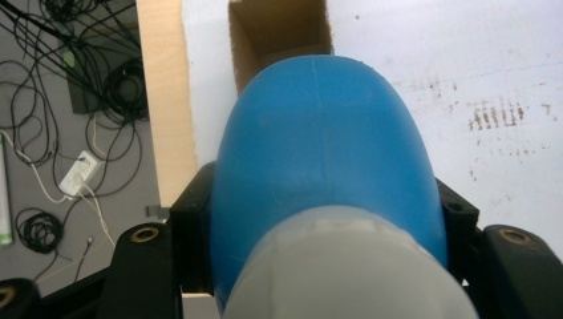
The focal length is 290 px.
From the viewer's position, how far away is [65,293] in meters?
0.06

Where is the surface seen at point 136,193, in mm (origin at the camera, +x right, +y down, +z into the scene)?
(-619, 141, 1219)

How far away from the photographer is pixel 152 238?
0.07 metres

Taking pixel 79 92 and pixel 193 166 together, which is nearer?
pixel 193 166

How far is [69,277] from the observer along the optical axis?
1.29 metres

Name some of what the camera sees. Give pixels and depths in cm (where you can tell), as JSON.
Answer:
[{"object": "matt grey cap", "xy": [341, 265]}, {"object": "bottle", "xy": [321, 165], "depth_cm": 7.1}]

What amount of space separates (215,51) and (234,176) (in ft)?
1.45

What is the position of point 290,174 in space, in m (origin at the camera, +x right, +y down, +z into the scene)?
(0.002, 0.004, 0.071)

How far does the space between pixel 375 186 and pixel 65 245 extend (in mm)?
1617

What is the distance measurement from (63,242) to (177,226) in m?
1.58

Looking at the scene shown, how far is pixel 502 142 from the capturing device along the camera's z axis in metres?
0.41

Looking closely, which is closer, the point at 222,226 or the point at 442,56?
the point at 222,226

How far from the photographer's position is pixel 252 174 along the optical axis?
74 mm

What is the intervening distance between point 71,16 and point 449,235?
159.8 cm

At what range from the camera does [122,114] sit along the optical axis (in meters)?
1.20

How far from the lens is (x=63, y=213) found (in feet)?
4.21

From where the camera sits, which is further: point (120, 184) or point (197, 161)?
point (120, 184)

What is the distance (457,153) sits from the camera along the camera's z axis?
0.41m
